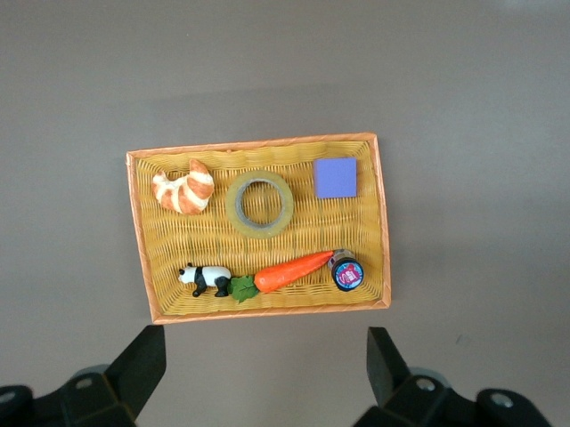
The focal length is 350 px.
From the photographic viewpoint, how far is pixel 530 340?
0.636m

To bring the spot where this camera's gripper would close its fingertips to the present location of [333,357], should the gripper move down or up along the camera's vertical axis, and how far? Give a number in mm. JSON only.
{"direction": "down", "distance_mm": 198}

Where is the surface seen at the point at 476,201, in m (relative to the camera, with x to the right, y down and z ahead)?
(0.335, -0.028, 0.609)

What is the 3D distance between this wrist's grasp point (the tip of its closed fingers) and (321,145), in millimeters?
428

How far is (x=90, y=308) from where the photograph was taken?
0.628m

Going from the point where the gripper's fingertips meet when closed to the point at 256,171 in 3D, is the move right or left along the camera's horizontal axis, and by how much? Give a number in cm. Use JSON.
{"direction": "left", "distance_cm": 4.0}

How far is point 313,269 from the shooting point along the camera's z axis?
59.5 centimetres

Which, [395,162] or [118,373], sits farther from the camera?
[395,162]

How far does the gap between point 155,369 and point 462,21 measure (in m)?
0.684

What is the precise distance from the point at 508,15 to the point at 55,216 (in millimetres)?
856

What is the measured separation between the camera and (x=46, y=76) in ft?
1.923

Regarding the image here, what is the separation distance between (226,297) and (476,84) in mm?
565

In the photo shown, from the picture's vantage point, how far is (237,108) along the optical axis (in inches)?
23.36

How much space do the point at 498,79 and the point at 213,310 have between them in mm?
624

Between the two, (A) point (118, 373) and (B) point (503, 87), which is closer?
(A) point (118, 373)

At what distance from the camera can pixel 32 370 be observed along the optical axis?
2.099 ft

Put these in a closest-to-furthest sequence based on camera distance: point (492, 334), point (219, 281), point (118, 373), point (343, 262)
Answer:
point (118, 373) < point (343, 262) < point (219, 281) < point (492, 334)

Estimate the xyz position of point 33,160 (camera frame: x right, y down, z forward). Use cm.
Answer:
(-44.7, -10.0, 60.1)

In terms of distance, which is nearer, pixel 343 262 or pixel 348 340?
pixel 343 262

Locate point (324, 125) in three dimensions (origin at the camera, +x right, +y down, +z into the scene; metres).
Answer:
(0.063, -0.158, 0.596)

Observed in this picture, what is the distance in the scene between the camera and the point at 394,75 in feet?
1.925

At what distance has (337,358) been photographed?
63.9 cm

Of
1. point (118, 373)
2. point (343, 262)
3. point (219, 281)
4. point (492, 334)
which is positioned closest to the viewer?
point (118, 373)

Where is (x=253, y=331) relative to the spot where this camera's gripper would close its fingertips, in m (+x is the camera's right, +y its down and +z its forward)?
(-0.053, 0.148, 0.470)

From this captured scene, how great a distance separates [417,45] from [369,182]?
0.253 meters

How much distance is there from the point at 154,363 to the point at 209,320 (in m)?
0.516

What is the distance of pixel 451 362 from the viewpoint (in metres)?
0.641
